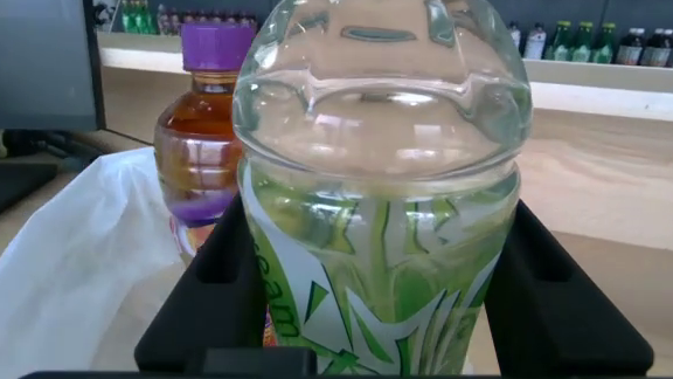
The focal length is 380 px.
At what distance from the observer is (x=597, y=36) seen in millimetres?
1547

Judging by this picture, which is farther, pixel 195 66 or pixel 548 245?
pixel 195 66

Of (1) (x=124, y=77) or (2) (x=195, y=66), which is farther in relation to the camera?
(1) (x=124, y=77)

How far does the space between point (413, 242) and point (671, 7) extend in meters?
2.026

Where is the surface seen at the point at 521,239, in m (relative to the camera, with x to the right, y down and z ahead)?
(0.044, 0.012, 0.091)

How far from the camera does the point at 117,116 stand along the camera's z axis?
0.553 meters

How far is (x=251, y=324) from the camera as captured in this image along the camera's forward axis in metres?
0.080

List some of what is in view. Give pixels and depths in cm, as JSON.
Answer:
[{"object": "bag", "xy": [64, 241], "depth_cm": 22.4}, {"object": "juice bottle", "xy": [199, 147], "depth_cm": 15.7}]

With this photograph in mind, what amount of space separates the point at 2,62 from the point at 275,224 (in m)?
0.451

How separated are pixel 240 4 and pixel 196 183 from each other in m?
1.981

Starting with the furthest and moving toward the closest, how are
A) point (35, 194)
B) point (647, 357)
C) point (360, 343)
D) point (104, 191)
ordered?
point (35, 194) → point (104, 191) → point (360, 343) → point (647, 357)

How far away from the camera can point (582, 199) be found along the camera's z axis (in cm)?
41.0

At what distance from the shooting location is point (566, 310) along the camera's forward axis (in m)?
0.071

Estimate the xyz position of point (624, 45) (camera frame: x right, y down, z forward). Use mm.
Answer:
(1122, -563, 1448)

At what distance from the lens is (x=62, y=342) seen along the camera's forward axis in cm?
22.3

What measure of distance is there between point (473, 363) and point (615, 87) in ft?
0.737

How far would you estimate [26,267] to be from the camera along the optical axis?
203 millimetres

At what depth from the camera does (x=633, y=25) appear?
1.513 meters
